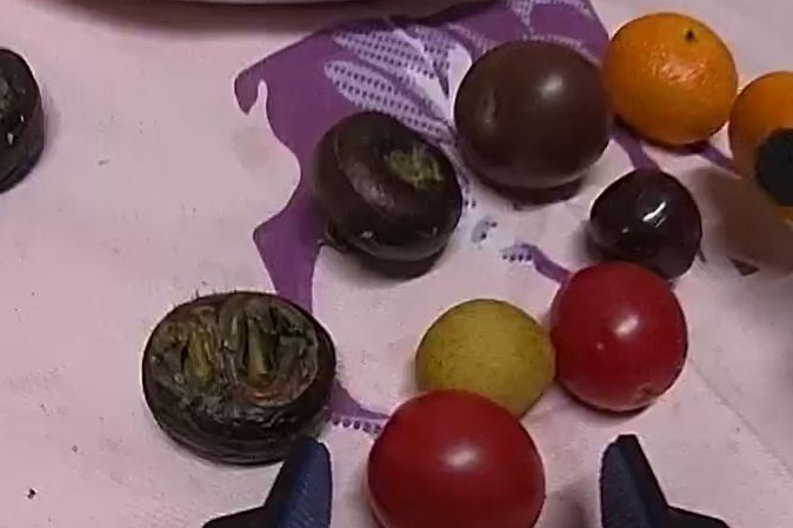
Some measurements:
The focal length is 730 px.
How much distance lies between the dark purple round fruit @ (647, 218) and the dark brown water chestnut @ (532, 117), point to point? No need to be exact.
4 cm
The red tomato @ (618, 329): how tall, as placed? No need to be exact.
2 cm
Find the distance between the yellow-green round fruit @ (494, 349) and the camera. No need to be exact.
14 cm
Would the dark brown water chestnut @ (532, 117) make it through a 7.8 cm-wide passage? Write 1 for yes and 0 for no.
1
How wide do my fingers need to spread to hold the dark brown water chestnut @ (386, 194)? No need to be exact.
4 cm
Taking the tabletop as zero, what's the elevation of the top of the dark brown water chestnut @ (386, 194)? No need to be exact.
2 cm
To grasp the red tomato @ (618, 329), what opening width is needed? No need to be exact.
3 cm
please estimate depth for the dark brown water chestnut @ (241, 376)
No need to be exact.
13 cm
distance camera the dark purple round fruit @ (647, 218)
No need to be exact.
17 cm
